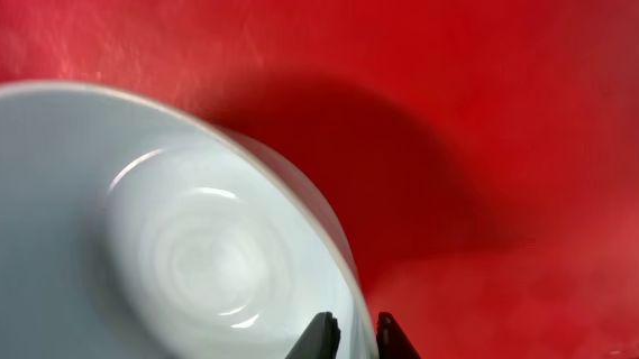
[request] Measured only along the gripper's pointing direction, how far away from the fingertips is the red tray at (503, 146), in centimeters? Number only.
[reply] 3.1
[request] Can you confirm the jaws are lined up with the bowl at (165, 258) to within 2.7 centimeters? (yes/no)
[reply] No
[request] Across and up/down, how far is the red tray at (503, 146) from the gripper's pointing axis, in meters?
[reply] right: 0.043; up: 0.041
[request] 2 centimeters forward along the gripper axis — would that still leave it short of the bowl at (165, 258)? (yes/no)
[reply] Yes
